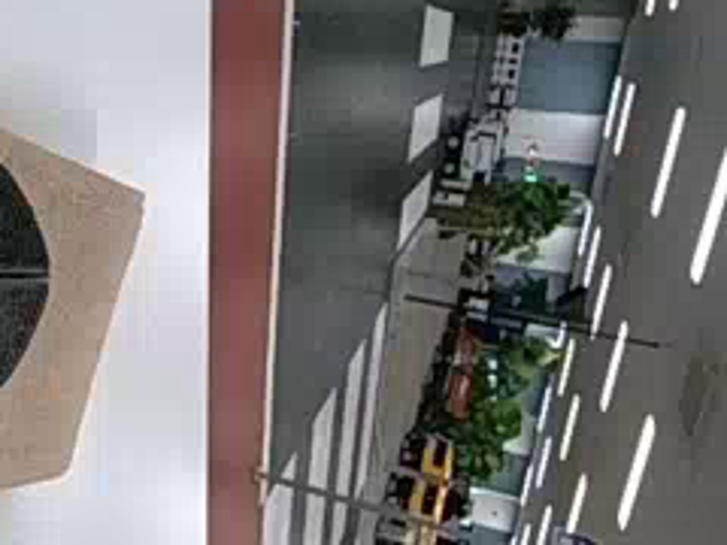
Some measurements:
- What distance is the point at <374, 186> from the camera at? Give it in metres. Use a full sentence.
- Seen from the camera, the point at <374, 186> lies at a depth of 5.44 metres.
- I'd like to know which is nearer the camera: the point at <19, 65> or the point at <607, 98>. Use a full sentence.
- Measured from the camera, the closer of the point at <19, 65> and the point at <607, 98> is the point at <19, 65>.
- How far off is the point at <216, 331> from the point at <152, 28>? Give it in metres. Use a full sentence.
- The distance separating the point at <152, 28> and the point at <216, 331> is roughly 2.62 metres.
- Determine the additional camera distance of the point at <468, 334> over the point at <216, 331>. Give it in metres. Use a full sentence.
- Behind the point at <216, 331>, at a greater camera distance, sits the point at <468, 334>, by 9.89 metres.
